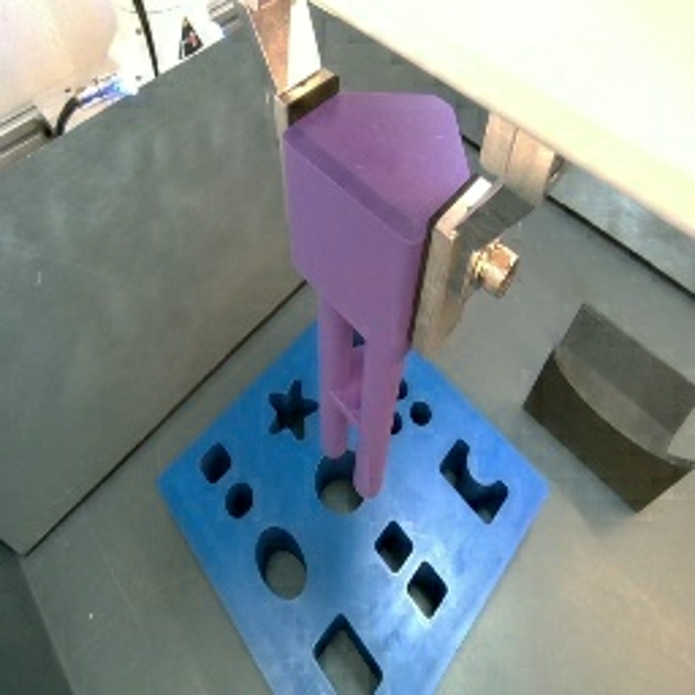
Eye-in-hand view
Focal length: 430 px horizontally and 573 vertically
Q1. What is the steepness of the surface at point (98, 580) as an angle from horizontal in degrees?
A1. roughly 0°

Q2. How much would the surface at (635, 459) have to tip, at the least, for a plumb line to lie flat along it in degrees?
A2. roughly 0°

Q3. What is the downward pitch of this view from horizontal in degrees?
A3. roughly 55°

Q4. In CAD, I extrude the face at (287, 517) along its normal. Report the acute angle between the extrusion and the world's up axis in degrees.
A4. roughly 0°

